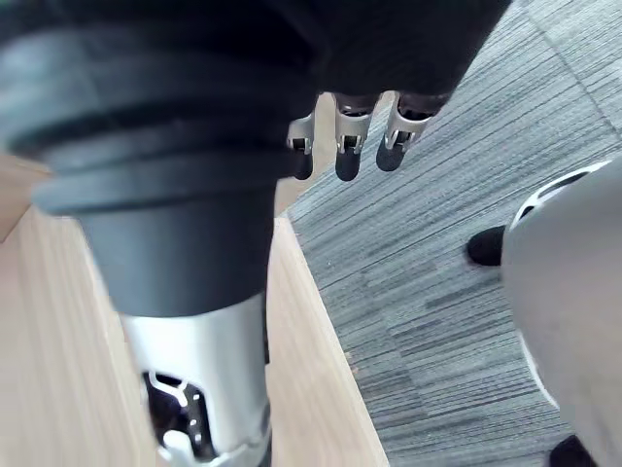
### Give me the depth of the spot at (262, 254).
approx. 61 millimetres

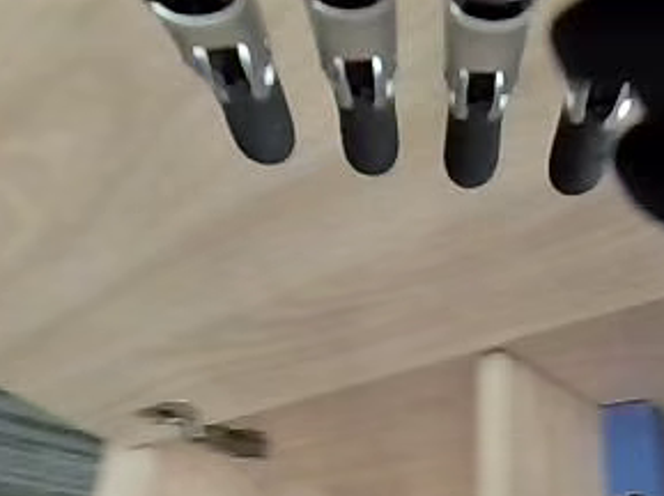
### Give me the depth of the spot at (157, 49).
approx. 269 millimetres

